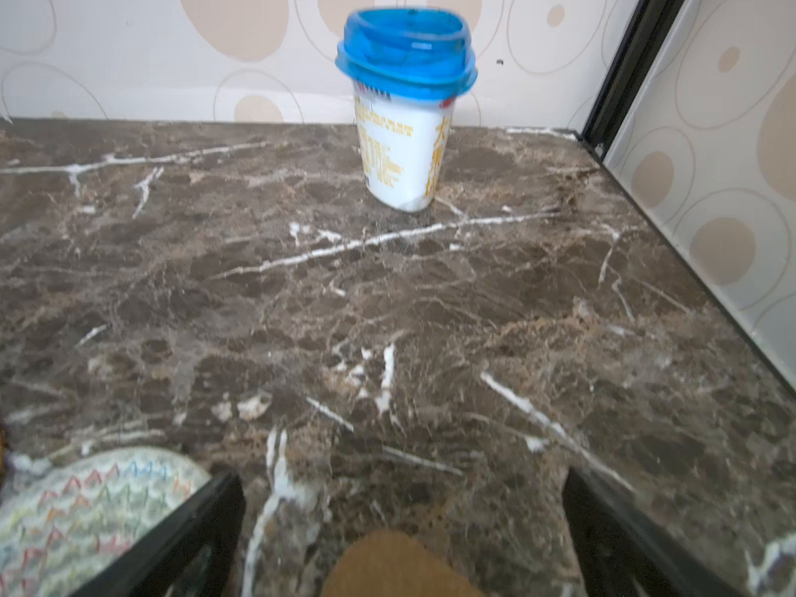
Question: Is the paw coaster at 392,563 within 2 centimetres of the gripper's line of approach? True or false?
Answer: false

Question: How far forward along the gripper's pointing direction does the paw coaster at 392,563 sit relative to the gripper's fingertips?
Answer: 11 millimetres

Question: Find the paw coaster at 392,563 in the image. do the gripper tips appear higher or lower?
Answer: higher

